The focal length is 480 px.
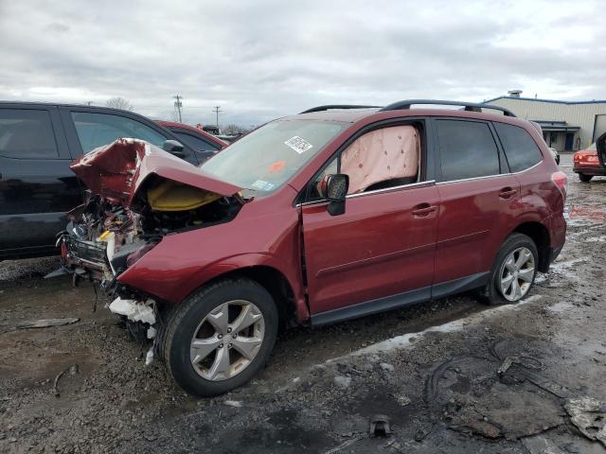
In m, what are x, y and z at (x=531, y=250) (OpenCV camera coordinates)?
(2.18, 0.22, 4.53)

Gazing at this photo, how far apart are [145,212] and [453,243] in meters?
2.36

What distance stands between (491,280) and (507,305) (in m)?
0.38

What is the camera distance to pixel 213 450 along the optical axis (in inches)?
99.0

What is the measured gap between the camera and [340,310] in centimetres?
337

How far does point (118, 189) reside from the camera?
3518mm

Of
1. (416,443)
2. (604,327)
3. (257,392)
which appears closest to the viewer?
(416,443)

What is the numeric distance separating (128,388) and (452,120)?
10.4 ft

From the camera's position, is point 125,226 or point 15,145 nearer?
point 125,226

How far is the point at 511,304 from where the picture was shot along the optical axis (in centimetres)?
457

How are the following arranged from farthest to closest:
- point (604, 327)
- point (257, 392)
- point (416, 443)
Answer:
point (604, 327) > point (257, 392) > point (416, 443)

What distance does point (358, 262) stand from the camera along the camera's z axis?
131 inches

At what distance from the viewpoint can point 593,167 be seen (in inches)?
567

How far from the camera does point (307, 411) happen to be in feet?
9.35

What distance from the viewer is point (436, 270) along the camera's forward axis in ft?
12.5

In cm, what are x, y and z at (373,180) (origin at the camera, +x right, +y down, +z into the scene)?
(52, -35, 351)

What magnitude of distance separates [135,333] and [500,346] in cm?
269

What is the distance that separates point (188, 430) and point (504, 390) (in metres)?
1.98

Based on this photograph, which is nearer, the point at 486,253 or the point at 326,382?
the point at 326,382

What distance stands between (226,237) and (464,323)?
2390 millimetres

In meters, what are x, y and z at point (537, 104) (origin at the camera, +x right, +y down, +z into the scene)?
(26.51, -13.87, 53.81)

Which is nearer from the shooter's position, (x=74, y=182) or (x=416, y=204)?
(x=416, y=204)

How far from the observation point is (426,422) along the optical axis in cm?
275
